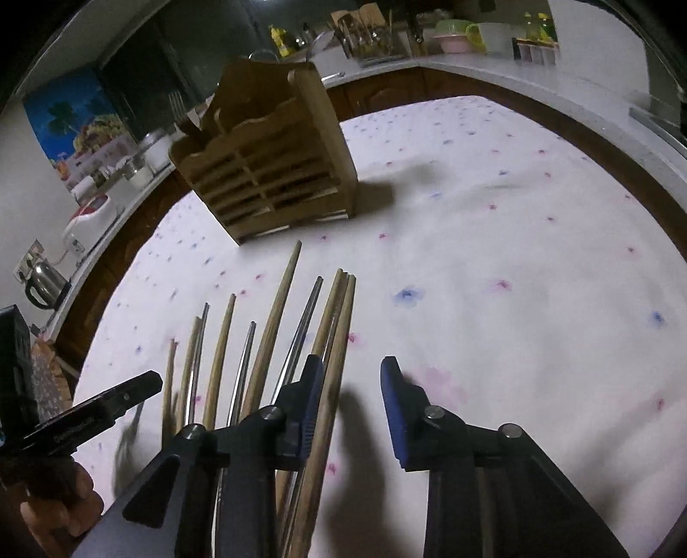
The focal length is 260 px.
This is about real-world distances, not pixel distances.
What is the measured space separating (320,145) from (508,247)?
6.12 inches

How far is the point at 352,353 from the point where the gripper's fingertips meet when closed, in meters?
0.020

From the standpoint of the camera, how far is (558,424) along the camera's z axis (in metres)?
0.083

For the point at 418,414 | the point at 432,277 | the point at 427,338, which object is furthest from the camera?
the point at 432,277

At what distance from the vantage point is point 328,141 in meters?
0.184

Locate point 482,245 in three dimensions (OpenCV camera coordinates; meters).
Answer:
(0.090, -0.033, 0.161)

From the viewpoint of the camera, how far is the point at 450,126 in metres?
0.297

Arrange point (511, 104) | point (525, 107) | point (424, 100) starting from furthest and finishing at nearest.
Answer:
1. point (424, 100)
2. point (511, 104)
3. point (525, 107)

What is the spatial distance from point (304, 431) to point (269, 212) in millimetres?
212

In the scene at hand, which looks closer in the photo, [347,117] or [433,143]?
[433,143]

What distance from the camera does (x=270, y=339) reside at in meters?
0.173

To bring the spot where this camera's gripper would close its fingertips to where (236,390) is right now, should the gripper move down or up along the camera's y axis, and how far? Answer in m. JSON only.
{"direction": "down", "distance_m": 0.028}

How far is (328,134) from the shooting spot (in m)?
0.185

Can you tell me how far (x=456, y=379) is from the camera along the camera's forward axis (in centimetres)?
11.9

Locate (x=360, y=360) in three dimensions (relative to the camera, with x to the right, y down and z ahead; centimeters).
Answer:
(0.6, 3.7, 14.4)

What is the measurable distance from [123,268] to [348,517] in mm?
1276

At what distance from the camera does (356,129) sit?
0.400 metres

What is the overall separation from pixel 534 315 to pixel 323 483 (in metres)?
0.142

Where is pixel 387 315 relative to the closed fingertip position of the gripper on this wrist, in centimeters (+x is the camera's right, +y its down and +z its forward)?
(2.2, -2.4, 2.7)

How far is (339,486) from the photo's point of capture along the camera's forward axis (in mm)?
104

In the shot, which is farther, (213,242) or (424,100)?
(424,100)

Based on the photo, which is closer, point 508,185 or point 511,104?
point 508,185

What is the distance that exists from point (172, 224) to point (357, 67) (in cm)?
143.2

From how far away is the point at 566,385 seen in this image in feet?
0.301

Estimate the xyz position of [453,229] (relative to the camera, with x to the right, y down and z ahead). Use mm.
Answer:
(76, -47, 178)

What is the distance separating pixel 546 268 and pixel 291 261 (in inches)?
7.62

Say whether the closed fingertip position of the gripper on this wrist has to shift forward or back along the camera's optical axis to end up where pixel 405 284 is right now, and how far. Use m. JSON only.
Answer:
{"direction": "forward", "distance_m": 0.036}
